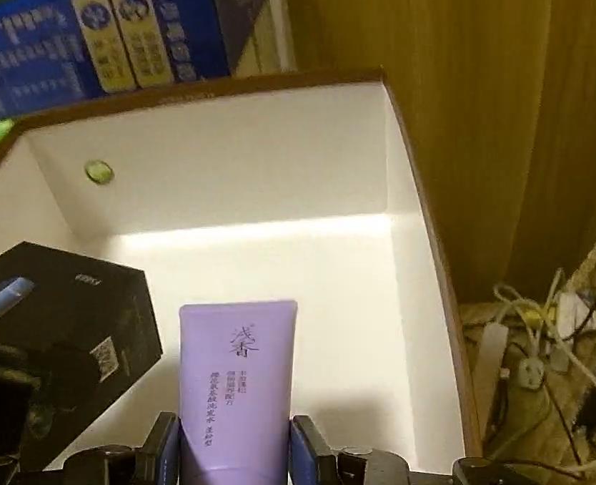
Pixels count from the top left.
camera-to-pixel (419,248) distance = 23.8 cm
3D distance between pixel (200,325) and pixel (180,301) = 20.3 cm
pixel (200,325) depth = 14.4 cm
